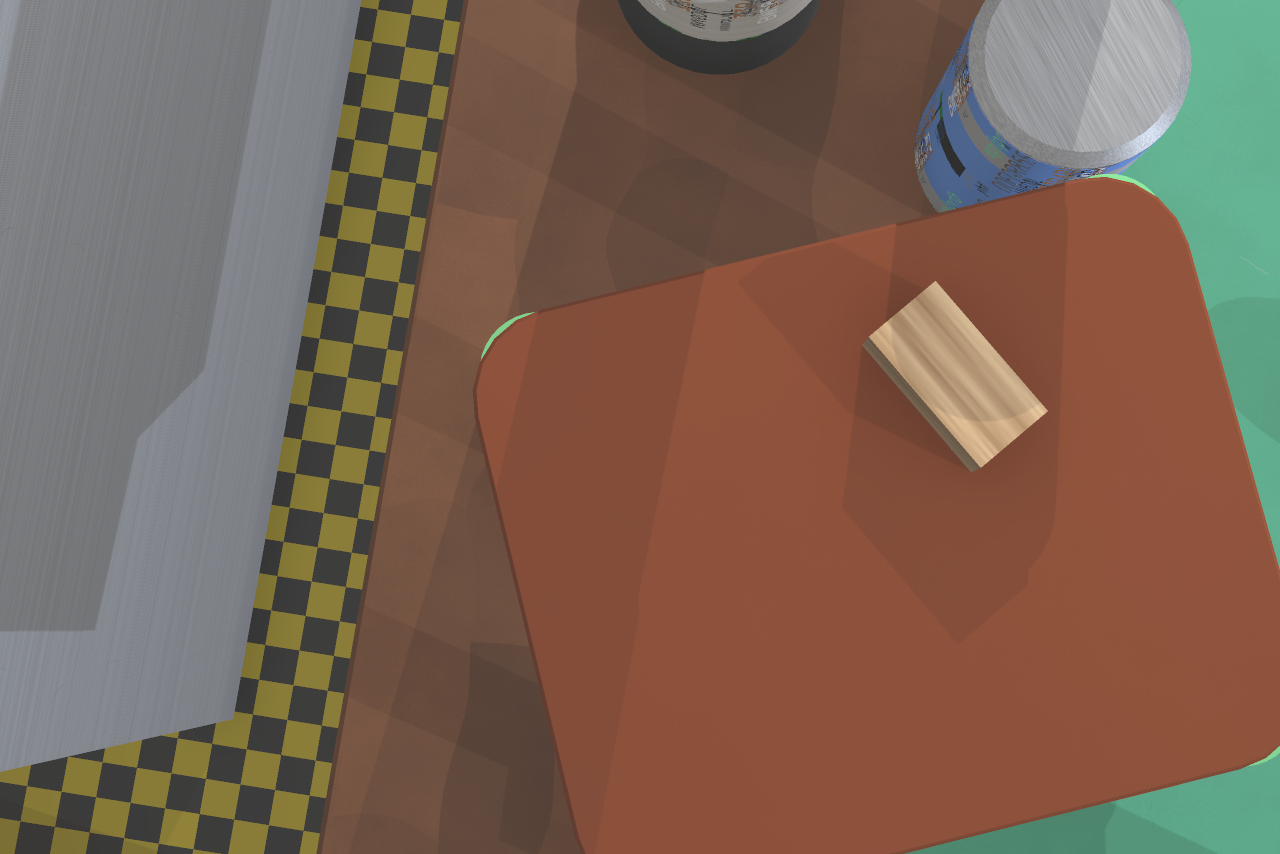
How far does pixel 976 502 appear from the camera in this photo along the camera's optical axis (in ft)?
1.553

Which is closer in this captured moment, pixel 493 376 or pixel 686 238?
pixel 493 376

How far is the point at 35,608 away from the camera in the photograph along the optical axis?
94.3cm

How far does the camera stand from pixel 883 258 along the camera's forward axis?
480 millimetres

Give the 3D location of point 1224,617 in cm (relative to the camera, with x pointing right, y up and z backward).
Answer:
(14.1, -4.6, -47.1)

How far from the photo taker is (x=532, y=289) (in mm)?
689

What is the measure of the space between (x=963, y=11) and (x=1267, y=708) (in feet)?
1.047

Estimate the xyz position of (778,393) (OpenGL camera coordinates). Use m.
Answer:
(0.034, 0.008, -0.476)

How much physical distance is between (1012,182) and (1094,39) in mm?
53

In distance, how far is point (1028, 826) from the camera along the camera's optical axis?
2.195 feet

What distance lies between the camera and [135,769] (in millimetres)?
1459

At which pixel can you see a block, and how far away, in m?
(954,377), 0.463 m

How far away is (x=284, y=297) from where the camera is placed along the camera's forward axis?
1408mm

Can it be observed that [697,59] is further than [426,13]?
No

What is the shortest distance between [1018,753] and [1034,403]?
0.084 metres

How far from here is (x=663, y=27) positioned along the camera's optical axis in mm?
662

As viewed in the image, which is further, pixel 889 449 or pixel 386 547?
pixel 386 547

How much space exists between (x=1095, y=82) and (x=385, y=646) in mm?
303
